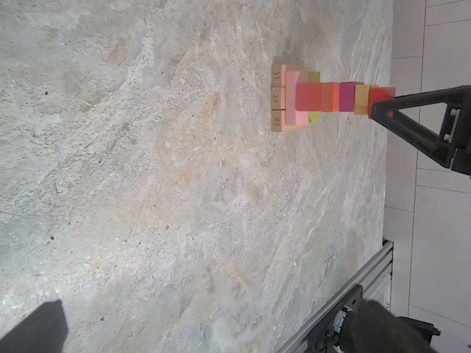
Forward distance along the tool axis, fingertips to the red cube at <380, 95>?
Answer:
27.0cm forward.
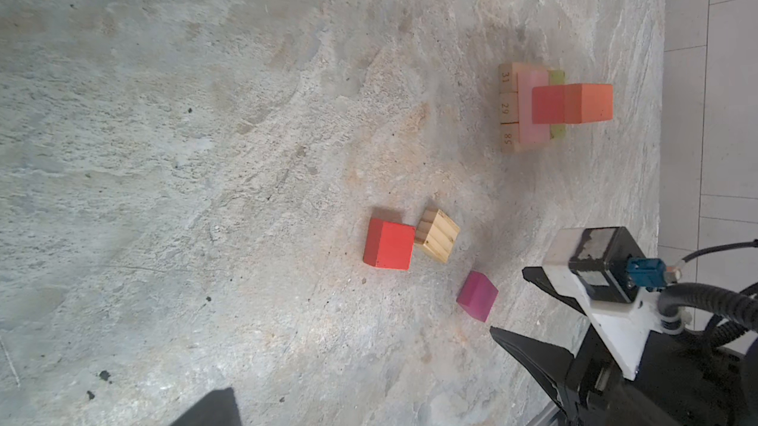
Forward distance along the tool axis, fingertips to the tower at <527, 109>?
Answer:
30.6cm forward.
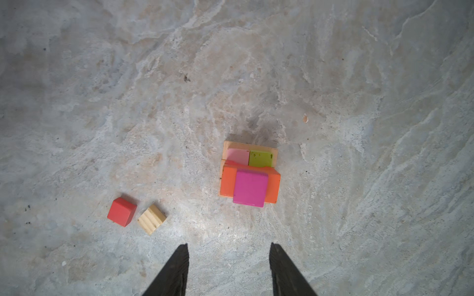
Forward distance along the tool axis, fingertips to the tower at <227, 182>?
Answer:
8.2cm forward.
